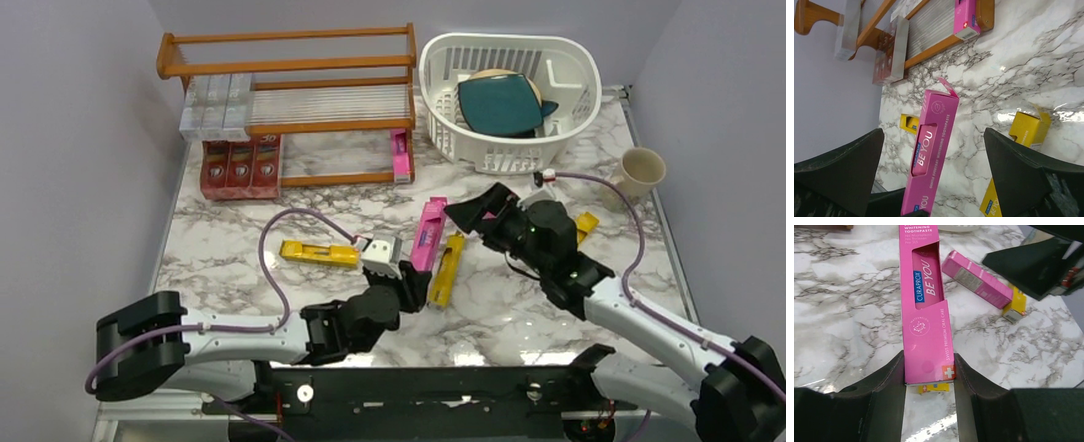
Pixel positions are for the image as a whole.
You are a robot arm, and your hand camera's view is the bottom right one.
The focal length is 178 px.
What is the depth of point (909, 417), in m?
0.240
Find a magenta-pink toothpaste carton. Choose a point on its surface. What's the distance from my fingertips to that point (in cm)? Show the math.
Where the fingertips would meet: pixel (932, 358), depth ≈ 14.9 cm
Magenta-pink toothpaste carton: pixel (925, 311), depth ≈ 13.7 cm
Ahead = object depth − fingertip depth = 13.7 − 14.9 = -1.2 cm
Right of the fingertips ≈ -0.5 cm
Down from the fingertips ≈ -3.8 cm
Total distance = √(ahead² + right² + down²) = √((-1.2)² + (-0.5)² + (-3.8)²) = 4.0 cm
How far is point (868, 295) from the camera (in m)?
0.282
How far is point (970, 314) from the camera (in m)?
0.357
